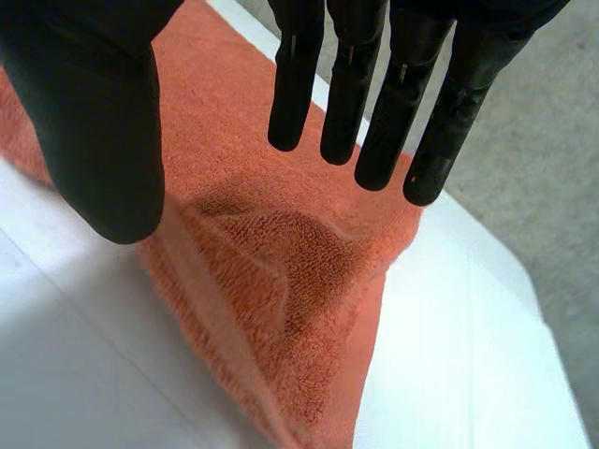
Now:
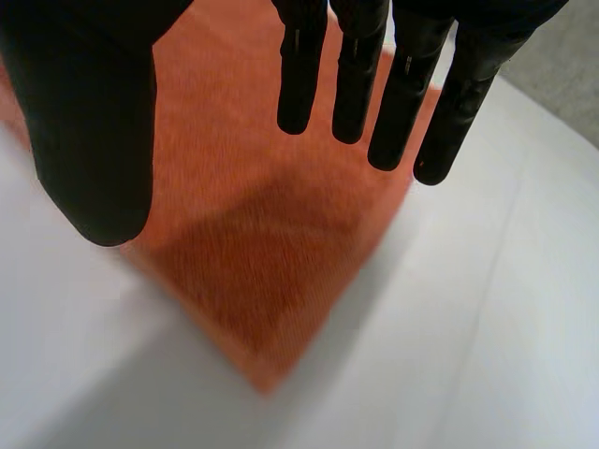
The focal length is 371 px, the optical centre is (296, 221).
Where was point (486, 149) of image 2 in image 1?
[432, 280]
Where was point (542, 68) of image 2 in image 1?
[468, 174]
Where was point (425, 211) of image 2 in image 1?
[375, 420]
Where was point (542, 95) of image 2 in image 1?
[467, 200]
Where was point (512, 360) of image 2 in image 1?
out of view
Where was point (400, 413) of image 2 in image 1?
out of view
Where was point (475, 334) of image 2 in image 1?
out of view
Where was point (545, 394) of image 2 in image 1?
out of view
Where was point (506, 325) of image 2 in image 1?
out of view
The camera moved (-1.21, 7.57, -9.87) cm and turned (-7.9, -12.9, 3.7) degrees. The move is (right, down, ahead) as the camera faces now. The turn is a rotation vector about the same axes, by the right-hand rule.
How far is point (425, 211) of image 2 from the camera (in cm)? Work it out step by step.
Match in image 1: (375, 420)
Lens distortion: small
Without the rotation = (375, 420) rotated by (7.9, 12.9, -3.7) degrees = (472, 363)
Shift in y = 363 - 211 = 152 px
Pixels from centre = 363 - 221 = 142 px
Depth = (focal length * move down - pixels from centre * move ahead) / shift = (371 * 7.57 - 142 * (-9.87)) / 152 = (2808.47 - (-1401.54)) / 152 = 4210.01 / 152 = 27.7 cm
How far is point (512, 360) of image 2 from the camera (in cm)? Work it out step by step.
Match in image 1: out of view, so can't triangulate
Estimated depth ≈ 22.3 cm
